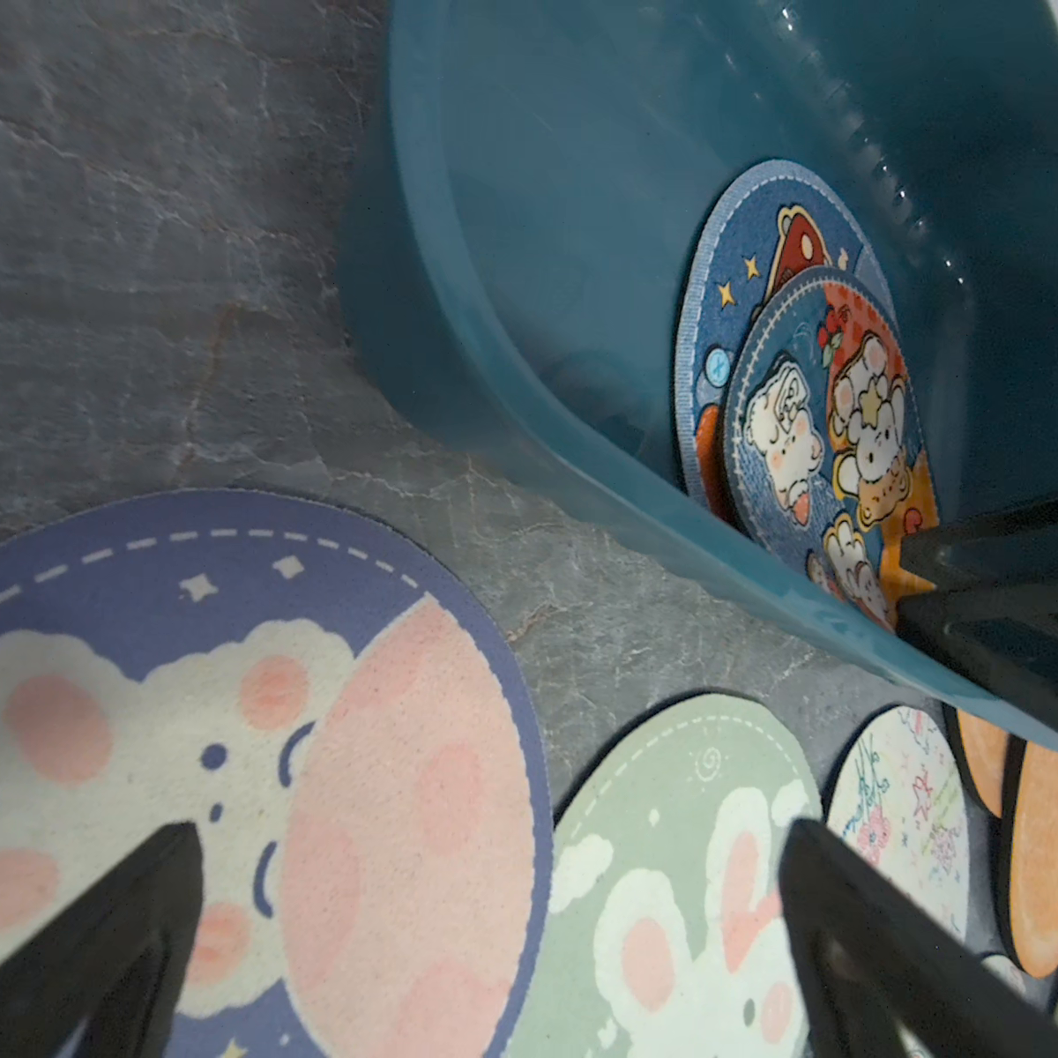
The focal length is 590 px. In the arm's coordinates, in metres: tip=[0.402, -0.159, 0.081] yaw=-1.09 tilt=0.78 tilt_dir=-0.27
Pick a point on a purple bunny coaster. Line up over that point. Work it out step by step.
Purple bunny coaster: at (135, 769)
Spot straight below the gripper: (337, 759)
Error right in the image ≈ -0.044 m
Error up in the image ≈ 0.005 m
Image right, in the arm's axes = (cos(yaw), sin(yaw)) = (cos(-1.09), sin(-1.09)) = (0.462, -0.887)
Image up, in the arm's axes = (-sin(yaw), cos(yaw)) = (0.887, 0.462)
Move = error right × image right + error up × image up = -0.044 × (0.462, -0.887) + 0.005 × (0.887, 0.462) = (-0.016, 0.041) m
Target = tip + move = (0.402, -0.159) + (-0.016, 0.041) = (0.386, -0.118) m
Length of the move = √((-0.016)² + 0.041²) = 0.044 m
Lined up to begin with (within 0.02 m)? 0.044 ≥ 0.02, so no
